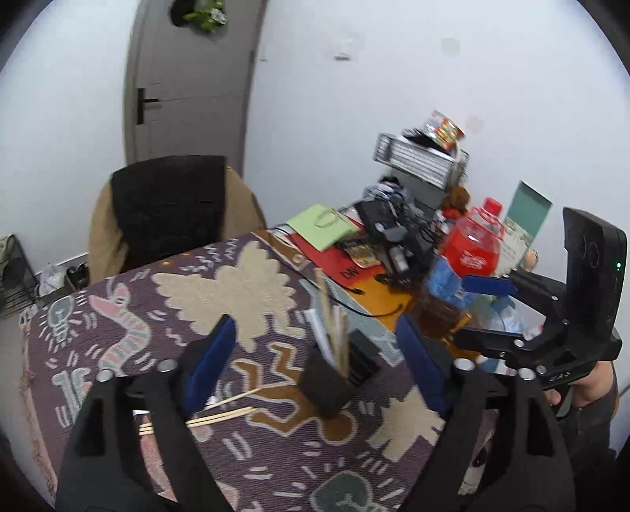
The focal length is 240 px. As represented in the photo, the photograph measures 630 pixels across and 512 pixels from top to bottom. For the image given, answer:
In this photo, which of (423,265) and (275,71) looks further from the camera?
(275,71)

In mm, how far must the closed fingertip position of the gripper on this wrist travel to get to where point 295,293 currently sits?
338

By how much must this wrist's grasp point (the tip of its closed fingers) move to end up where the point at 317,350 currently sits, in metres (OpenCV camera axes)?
(0.003, 0.069, 0.114)

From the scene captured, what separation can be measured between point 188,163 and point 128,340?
17.31 inches

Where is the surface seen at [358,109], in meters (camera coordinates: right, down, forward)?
(0.177, -0.585, 0.860)

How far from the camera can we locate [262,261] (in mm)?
519

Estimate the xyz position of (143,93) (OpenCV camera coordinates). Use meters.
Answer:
(-1.007, -0.930, 0.915)

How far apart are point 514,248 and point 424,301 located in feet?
0.871

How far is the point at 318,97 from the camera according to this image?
99.2 cm

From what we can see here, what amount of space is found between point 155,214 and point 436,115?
0.827 metres

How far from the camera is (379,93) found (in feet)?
2.492

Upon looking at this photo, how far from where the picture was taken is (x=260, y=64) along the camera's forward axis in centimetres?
122.6

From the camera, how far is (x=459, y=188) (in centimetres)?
60.2

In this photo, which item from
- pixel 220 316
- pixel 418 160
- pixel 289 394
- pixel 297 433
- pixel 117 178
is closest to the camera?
pixel 297 433

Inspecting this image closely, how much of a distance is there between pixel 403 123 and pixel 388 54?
0.299 meters

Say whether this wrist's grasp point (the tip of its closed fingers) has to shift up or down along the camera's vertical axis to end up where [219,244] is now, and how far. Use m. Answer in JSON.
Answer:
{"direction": "up", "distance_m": 0.053}

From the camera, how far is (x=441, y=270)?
0.316 metres

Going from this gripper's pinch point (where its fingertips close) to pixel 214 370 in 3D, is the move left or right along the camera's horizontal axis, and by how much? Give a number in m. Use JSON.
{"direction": "left", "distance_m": 0.043}

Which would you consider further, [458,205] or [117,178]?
[458,205]

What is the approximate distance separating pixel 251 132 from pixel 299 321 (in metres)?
1.536

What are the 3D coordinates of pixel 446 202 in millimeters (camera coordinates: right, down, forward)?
(394, -151, 640)

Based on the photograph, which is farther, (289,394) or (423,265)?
(423,265)

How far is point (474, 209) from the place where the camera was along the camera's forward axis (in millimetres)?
291

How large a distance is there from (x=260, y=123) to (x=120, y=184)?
3.939 feet

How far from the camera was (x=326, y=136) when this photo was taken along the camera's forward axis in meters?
1.043

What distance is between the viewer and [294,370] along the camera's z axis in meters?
0.335

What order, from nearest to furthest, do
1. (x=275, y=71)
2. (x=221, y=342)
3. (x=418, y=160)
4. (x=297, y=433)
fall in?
(x=221, y=342) < (x=297, y=433) < (x=418, y=160) < (x=275, y=71)
